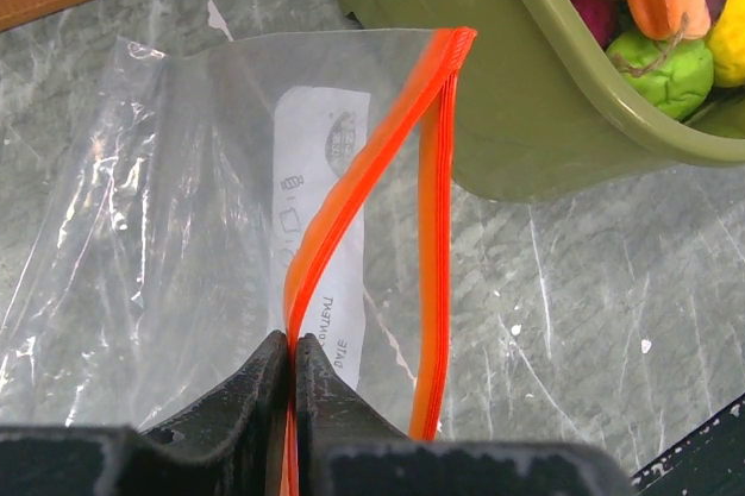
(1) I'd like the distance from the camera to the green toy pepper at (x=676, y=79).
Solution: 0.300 m
